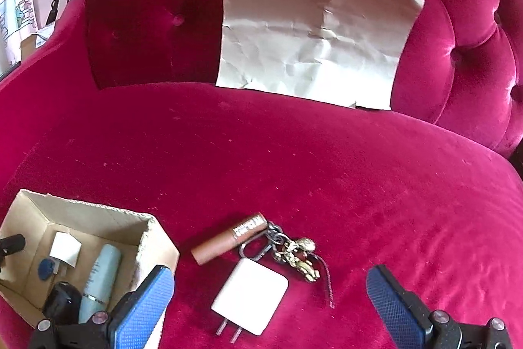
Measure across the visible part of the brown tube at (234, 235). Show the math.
True size ≈ 7.3 cm
Opposite edges: (194, 258), (265, 218)
Apparent size = √((265 − 194)² + (258 − 218)²) = 81 px
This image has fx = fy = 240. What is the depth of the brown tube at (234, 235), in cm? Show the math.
Distance from the camera = focal length × true size ÷ apparent size = 240 × 7.3 ÷ 81 = 21.6 cm
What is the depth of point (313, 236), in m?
0.221
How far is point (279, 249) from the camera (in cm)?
20.5
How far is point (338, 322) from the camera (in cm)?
17.4
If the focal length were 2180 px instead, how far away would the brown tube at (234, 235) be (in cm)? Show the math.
Distance from the camera = focal length × true size ÷ apparent size = 2180 × 7.3 ÷ 81 = 196.5 cm
